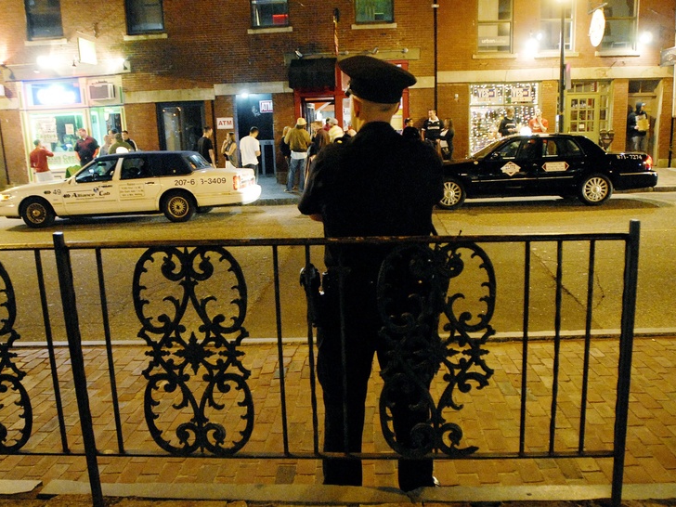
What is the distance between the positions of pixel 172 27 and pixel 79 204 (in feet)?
31.0

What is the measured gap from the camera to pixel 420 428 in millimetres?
2711

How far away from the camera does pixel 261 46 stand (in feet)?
64.4

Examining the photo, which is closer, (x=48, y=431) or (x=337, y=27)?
(x=48, y=431)

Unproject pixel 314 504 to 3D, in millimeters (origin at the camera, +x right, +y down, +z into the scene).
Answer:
(-113, 1203, 2776)

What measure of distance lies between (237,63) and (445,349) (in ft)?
62.1

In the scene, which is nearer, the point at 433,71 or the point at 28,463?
the point at 28,463

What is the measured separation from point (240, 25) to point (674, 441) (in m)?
19.2

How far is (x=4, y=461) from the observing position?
348 centimetres

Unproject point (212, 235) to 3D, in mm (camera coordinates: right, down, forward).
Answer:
(-2383, -343, 10988)

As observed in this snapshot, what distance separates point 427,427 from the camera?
8.91 ft

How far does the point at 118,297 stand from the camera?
281 inches

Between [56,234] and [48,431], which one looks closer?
[56,234]

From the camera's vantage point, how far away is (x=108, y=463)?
11.2ft

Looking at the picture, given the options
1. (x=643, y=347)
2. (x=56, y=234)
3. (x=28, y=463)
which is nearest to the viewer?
(x=56, y=234)

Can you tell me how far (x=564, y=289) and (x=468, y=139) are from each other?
14.1 metres

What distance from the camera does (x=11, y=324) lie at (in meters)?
2.83

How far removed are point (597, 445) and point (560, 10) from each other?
1969 centimetres

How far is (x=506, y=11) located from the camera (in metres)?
19.5

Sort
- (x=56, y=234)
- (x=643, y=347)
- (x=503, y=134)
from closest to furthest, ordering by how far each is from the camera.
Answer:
(x=56, y=234)
(x=643, y=347)
(x=503, y=134)

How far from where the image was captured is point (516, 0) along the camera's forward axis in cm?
1932

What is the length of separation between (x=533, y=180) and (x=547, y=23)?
9.58m

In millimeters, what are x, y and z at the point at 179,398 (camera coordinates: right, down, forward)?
(-1142, 1048, 4185)
